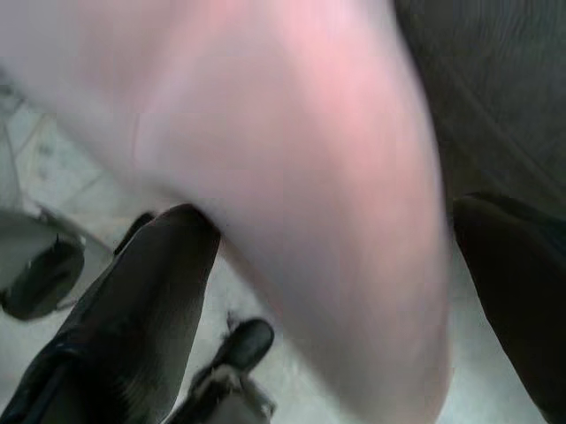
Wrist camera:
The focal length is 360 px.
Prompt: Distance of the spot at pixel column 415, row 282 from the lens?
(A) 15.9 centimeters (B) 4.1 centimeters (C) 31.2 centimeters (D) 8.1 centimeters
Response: D

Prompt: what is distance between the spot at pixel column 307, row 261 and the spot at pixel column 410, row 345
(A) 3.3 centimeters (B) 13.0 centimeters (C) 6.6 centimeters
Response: A

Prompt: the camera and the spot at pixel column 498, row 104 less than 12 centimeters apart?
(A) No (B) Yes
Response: A

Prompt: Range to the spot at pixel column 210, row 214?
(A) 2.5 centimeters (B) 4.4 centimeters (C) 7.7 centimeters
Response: C

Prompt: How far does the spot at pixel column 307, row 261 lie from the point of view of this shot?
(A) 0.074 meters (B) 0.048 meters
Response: A

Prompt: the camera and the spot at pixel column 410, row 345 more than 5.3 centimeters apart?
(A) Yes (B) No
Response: A

